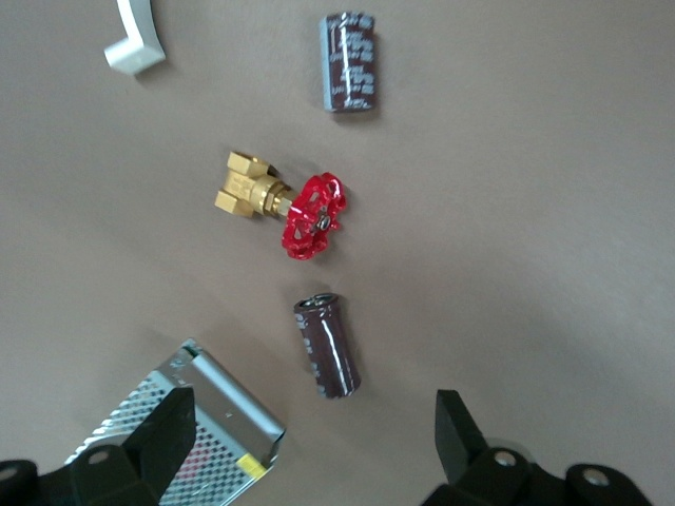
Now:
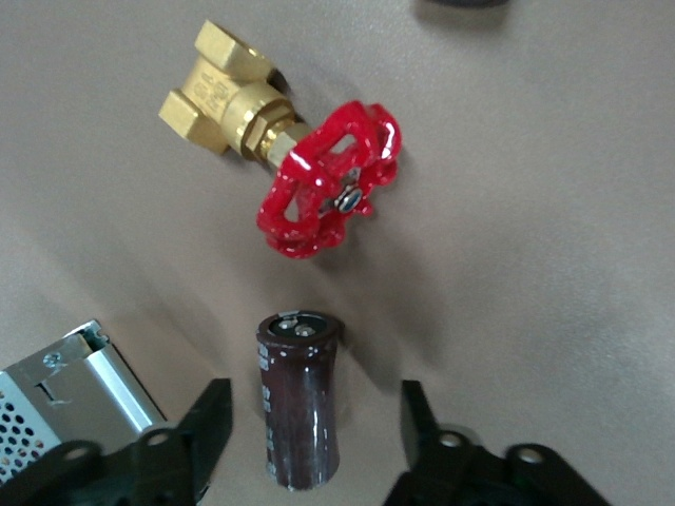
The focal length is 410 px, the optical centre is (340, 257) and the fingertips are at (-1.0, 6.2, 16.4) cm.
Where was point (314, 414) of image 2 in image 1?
[336, 347]
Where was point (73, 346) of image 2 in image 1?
[183, 354]
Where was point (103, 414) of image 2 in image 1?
[210, 390]
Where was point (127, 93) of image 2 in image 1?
[190, 197]
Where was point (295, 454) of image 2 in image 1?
[332, 374]
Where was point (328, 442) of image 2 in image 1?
[349, 364]
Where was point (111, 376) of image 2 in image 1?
[208, 369]
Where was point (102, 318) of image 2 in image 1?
[195, 336]
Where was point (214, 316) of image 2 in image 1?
[265, 314]
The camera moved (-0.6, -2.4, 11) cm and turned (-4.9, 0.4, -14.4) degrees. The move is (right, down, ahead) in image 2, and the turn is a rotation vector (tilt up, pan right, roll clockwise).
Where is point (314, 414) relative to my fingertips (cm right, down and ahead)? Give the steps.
Same point in image 1: (336, 347)
Lens distortion: small
Corrected for the turn = (336, 347) rotated by (4.9, -0.4, 14.4) degrees = (316, 307)
Parallax in y = 307 − 414 = -107 px
Pixels from centre = 307 − 257 = 50 px
Depth = (focal length × move down − pixels from centre × move ahead) ÷ parallax = (410 × (-2.4) − 50 × 11) ÷ (-107) = (-984 − 550) ÷ (-107) = -1534 ÷ (-107) = 14.3 cm
Right of the camera = (x − centre x) × depth ÷ focal length = (314 − 340) × 14.3 ÷ 410 = -0.9 cm
Down from the camera = (y − centre y) × depth ÷ focal length = (414 − 257) × 14.3 ÷ 410 = 5.5 cm
From the fingertips = (right, down, depth) − fingertips = (-0.9, 5.5, 14.3) − (-1.0, 6.2, 16.4) = (0.1, -0.7, -2.1) cm
Would the fingertips close on that exact spot? yes
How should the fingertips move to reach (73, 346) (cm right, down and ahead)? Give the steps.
Same point in image 1: (183, 354)
Lens distortion: small
Corrected for the turn = (183, 354) rotated by (4.9, -0.4, 14.4) degrees = (167, 276)
Parallax in x = 167 − 73 = 94 px
Pixels from centre = 167 − 340 = -173 px
Depth = (focal length × move right − pixels from centre × move ahead) ÷ parallax = (410 × (-0.6) − (-173) × 11) ÷ 94 = (-246 − (-1903)) ÷ 94 = 1657 ÷ 94 = 17.6 cm
Right of the camera ≈ -11.6 cm
Down from the camera ≈ 3.9 cm
From the fingertips = (right, down, depth) − fingertips = (-11.6, 3.9, 17.6) − (-1.0, 6.2, 16.4) = (-10.6, -2.3, 1.2) cm
Would the fingertips close on that exact spot? no
